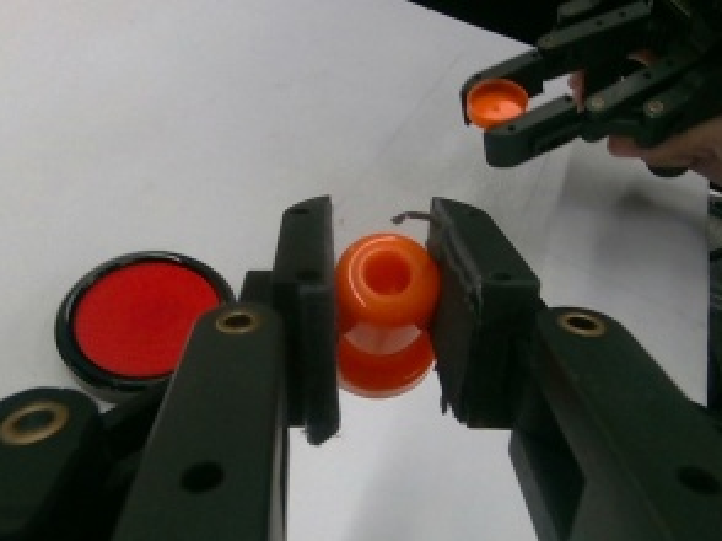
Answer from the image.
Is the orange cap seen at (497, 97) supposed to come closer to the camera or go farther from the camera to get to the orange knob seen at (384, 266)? Closer.
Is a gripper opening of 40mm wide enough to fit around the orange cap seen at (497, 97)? Yes.
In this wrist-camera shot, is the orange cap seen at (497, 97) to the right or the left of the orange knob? Right.
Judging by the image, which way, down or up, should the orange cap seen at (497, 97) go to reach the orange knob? Down.
